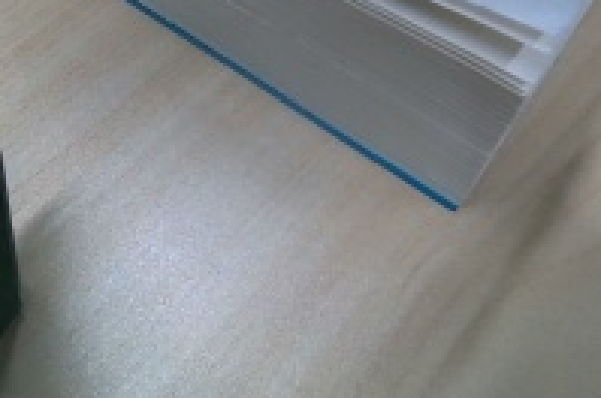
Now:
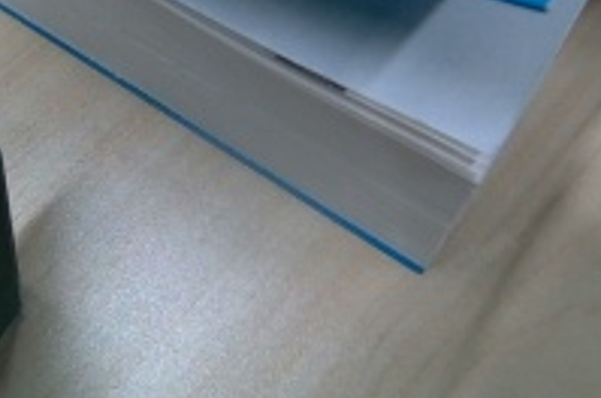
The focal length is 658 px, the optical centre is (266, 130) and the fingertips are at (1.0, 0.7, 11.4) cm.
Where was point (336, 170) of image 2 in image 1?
[377, 106]
